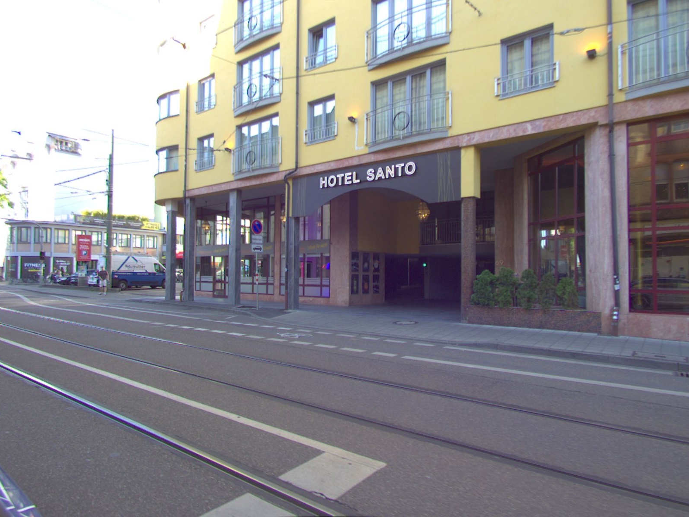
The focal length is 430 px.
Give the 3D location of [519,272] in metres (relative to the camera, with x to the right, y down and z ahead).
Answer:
(5.42, 0.43, 13.50)

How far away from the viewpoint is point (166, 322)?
1396cm

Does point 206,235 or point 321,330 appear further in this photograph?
point 206,235

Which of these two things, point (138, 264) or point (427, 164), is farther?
point (138, 264)

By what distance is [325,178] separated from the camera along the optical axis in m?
15.4

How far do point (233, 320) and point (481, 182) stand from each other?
9410mm

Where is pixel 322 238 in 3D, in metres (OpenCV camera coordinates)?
(-1.01, -0.87, 19.15)

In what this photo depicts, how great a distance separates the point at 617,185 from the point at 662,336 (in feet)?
11.1

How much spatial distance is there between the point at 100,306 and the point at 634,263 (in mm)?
21832

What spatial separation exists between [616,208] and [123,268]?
30.7 m

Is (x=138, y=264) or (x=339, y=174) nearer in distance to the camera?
(x=339, y=174)

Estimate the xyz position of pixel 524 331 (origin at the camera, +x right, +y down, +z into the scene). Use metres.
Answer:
(4.62, 1.81, 11.18)

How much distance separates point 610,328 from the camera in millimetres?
10141

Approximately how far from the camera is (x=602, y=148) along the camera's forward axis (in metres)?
10.4

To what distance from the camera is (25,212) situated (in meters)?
56.9

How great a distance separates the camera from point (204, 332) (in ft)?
37.1

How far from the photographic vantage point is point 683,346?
29.8 feet

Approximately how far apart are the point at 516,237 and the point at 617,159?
392 cm

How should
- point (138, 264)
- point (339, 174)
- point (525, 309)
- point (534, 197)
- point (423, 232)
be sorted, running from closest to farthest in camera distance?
point (525, 309) → point (534, 197) → point (339, 174) → point (423, 232) → point (138, 264)

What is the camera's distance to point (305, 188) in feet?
52.6

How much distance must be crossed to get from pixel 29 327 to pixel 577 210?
50.2ft

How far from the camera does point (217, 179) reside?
1908 cm

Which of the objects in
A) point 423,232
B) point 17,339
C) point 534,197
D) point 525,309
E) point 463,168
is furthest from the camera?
point 423,232
